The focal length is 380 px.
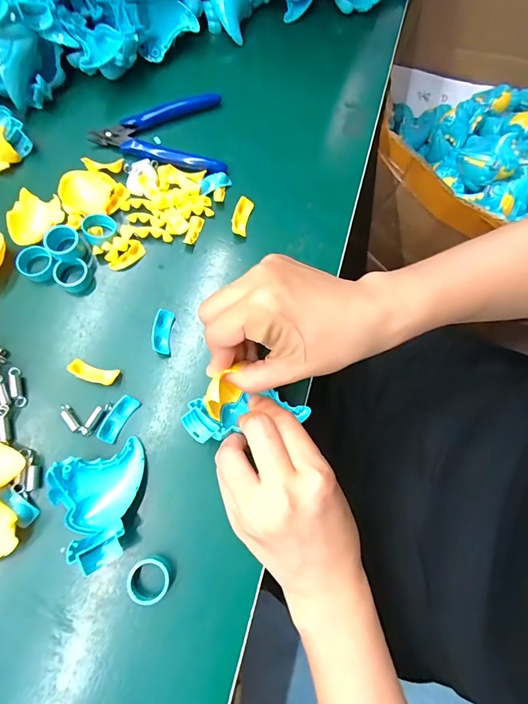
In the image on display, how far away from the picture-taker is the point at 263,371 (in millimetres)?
236

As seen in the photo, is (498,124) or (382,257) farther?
(498,124)

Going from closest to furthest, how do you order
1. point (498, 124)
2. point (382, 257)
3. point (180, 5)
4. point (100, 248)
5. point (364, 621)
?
point (364, 621) → point (100, 248) → point (180, 5) → point (382, 257) → point (498, 124)

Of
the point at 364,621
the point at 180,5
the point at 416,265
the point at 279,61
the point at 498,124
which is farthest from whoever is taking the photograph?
the point at 498,124

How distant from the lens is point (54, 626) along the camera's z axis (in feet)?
0.77

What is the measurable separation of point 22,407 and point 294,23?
0.45m

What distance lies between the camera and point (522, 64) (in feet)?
2.29

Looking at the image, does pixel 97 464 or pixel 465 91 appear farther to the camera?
pixel 465 91

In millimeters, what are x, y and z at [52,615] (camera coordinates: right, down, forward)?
(-132, 164, 237)

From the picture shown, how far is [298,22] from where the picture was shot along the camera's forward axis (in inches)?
15.61

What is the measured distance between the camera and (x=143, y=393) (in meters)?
0.28

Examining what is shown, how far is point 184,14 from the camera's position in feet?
1.15

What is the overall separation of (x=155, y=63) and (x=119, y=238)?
19.1 cm

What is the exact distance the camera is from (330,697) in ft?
0.75

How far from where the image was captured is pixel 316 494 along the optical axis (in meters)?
0.21

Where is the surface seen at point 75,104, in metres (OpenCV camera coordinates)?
(-0.174, -0.229, 0.352)

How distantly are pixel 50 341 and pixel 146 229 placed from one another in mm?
115

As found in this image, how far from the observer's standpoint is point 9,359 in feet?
0.92

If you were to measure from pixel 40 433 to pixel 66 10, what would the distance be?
356 mm

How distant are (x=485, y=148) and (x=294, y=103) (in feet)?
1.20

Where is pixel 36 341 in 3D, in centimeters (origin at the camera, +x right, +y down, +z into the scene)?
(-17.2, -0.8, 28.7)

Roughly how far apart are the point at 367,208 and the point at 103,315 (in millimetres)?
367
